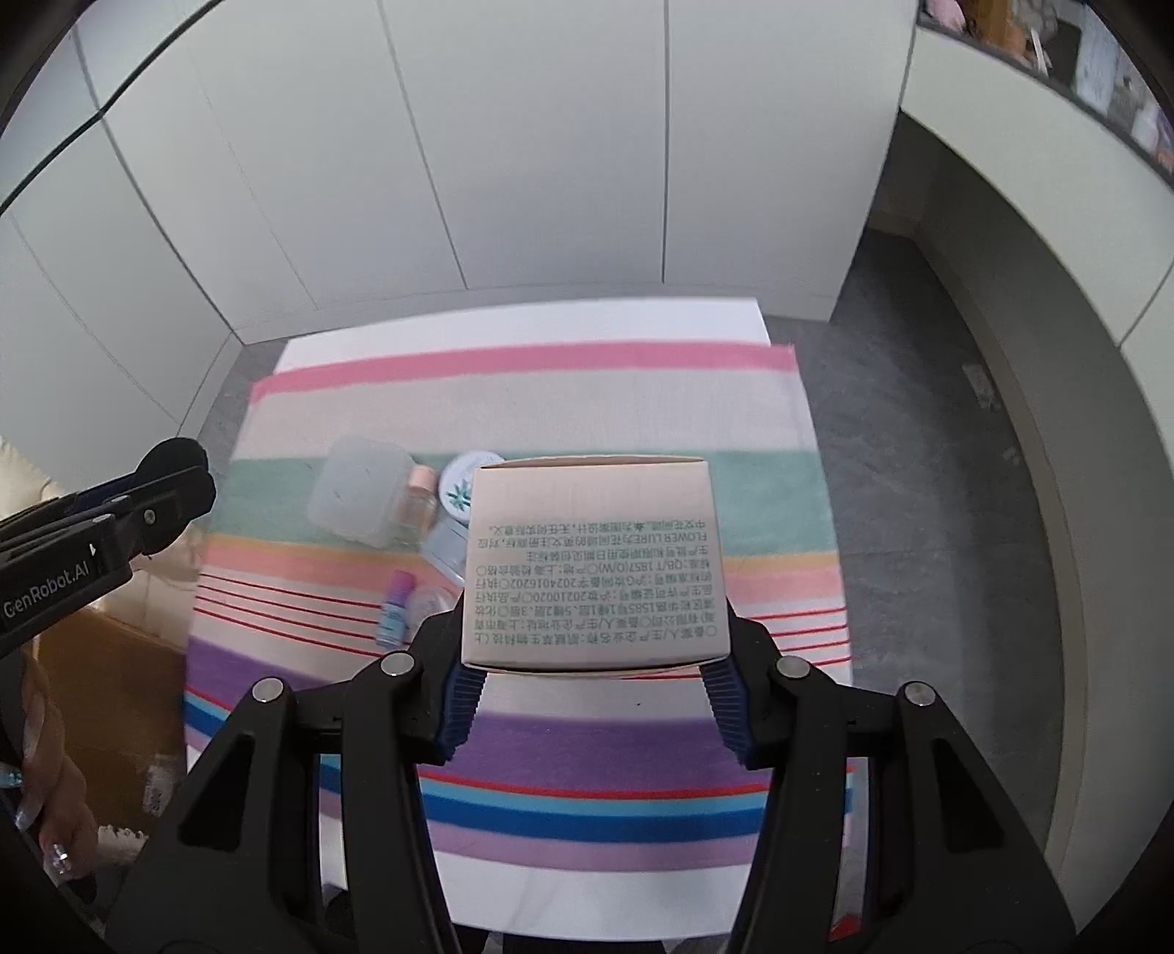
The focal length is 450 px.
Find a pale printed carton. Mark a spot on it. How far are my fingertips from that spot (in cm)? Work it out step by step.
Where the fingertips would meet: at (593, 589), depth ≈ 12.9 cm
Pale printed carton: at (594, 561), depth ≈ 8.4 cm
Forward = object depth - fingertip depth = 8.4 - 12.9 = -4.5 cm
Right of the fingertips ≈ 0.0 cm
Down from the fingertips ≈ -1.8 cm
Straight-line distance = √(forward² + right² + down²) = √((-4.5)² + 0.0² + (-1.8)²) = 4.8 cm
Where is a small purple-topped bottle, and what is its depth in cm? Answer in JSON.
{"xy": [396, 605], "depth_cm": 28.6}
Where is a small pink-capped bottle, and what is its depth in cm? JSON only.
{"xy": [416, 503], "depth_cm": 32.2}
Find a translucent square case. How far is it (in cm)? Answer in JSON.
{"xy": [360, 500], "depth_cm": 31.6}
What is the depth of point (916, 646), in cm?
62.9
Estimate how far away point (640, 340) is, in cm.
40.1
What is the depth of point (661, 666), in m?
0.076
